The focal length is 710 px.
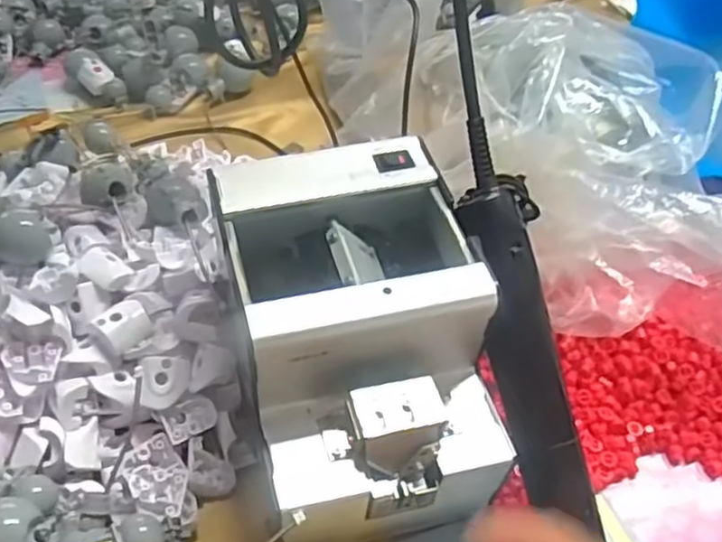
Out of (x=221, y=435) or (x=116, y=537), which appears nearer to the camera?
(x=116, y=537)

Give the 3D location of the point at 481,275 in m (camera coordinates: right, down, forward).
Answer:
(0.059, 0.003, 0.356)

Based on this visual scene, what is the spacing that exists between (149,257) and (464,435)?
0.24 meters

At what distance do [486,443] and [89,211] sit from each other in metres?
0.31

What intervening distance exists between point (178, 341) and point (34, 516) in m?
0.13

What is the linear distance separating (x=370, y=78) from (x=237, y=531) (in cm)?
40.9

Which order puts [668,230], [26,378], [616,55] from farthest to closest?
[616,55] → [668,230] → [26,378]

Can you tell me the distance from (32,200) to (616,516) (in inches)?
17.18

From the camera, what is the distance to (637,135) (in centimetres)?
45.8

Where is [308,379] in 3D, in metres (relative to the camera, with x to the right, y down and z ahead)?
(-0.029, 0.059, 0.379)

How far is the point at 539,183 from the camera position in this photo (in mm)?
478

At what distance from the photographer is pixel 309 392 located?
0.38m

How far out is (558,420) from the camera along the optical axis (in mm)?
383

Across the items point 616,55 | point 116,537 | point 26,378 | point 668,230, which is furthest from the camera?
point 616,55

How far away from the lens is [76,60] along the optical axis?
2.236 feet

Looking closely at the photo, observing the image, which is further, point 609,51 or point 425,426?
point 609,51

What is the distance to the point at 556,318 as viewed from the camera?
480 mm

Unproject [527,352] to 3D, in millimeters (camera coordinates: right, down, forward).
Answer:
(89, 44, 388)

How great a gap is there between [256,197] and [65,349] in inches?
5.97

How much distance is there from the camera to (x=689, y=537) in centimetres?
43.1

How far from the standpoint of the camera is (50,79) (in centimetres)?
71.3

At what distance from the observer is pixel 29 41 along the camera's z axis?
72.6 cm

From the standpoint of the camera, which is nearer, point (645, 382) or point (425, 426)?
point (425, 426)
